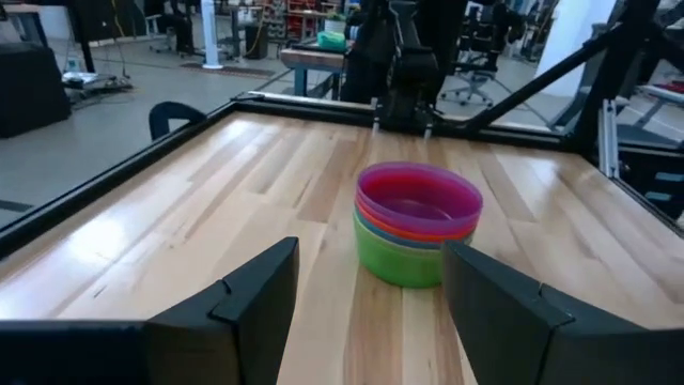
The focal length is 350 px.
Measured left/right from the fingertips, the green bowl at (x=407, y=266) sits 4.6 cm right.
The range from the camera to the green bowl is 30.9 cm.
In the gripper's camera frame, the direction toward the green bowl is down.
